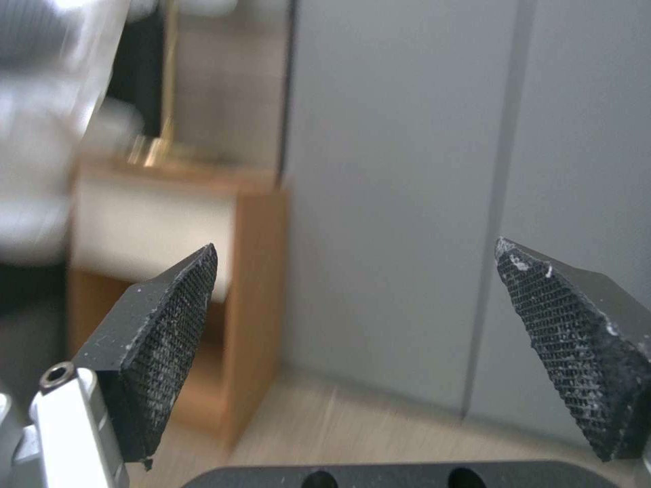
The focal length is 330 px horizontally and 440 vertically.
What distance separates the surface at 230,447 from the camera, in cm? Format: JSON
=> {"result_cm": 66.9}
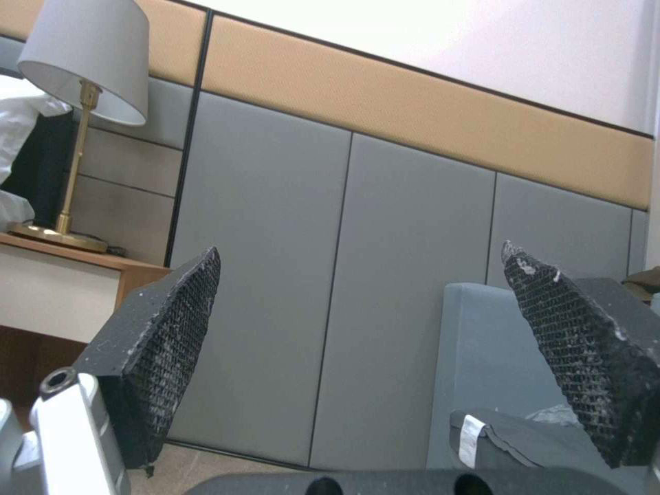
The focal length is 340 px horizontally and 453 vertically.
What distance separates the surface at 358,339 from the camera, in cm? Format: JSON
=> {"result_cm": 113.5}
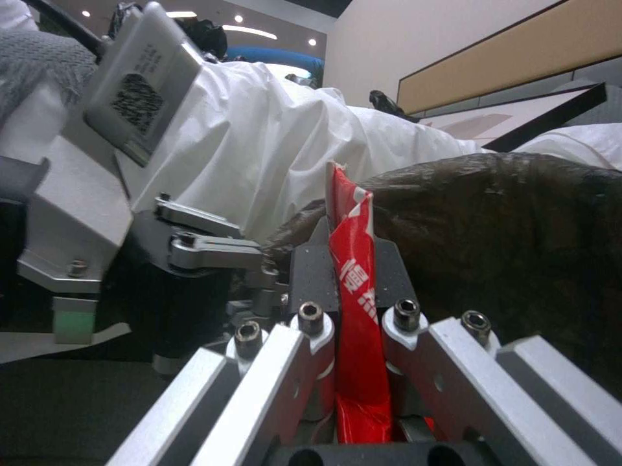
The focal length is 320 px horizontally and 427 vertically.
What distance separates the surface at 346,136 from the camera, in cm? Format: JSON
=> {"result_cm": 44.6}
